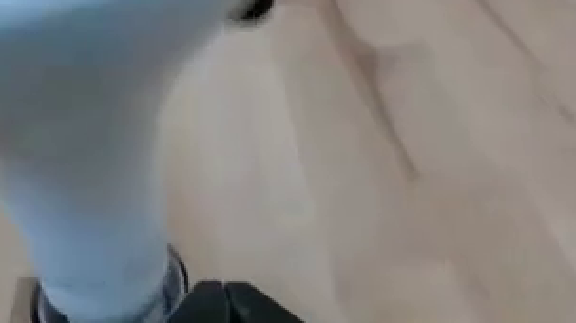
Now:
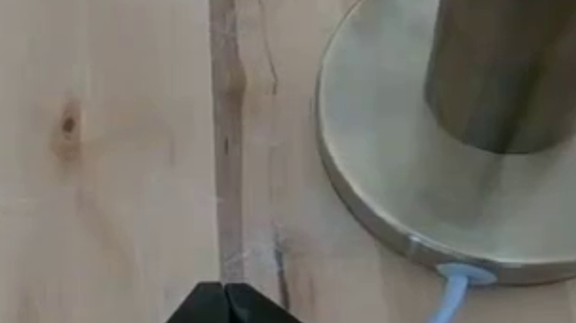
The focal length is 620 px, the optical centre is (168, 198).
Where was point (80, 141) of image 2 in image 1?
out of view
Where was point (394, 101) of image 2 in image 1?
out of view
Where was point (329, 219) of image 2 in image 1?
out of view
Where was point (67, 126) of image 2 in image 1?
out of view
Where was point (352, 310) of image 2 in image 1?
out of view
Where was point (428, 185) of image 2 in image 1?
out of view
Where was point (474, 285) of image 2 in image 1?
out of view
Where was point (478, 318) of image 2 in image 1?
out of view
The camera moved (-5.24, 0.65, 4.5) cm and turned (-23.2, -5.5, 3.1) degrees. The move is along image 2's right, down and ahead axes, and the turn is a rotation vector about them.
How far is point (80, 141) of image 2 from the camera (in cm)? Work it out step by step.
Same point in image 1: out of view, so can't triangulate
Estimated depth: about 20.0 cm
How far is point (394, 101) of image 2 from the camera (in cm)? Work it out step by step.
Same point in image 1: out of view, so can't triangulate
Estimated depth: about 15.9 cm
